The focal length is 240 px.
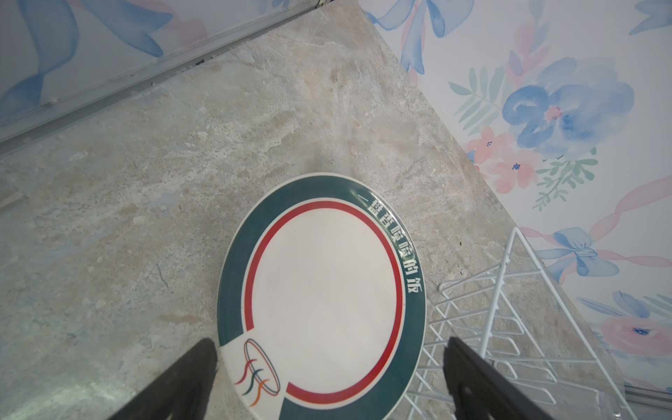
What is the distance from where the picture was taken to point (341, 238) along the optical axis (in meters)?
0.24

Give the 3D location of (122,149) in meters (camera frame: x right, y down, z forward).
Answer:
(-0.166, -0.049, 0.186)

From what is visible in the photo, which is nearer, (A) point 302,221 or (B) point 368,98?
(A) point 302,221

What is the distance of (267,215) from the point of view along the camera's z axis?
19.0cm

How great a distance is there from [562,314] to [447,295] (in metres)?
0.42

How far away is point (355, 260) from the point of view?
247 millimetres

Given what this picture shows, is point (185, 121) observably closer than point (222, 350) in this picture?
No

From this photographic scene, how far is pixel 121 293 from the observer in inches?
6.53

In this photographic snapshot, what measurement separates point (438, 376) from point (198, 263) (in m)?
0.31

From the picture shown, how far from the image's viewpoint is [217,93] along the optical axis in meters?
0.24

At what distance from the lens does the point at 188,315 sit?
183mm

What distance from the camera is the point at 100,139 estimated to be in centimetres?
18.1

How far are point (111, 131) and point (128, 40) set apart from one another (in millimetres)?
101

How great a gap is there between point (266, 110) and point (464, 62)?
351 millimetres

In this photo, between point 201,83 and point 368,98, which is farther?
point 368,98

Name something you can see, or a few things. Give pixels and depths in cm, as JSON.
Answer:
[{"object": "green-and-red rimmed plate", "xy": [323, 291], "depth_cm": 22.1}]

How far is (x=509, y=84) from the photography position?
38.4 cm

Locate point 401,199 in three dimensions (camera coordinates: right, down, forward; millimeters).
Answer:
(104, -22, 345)
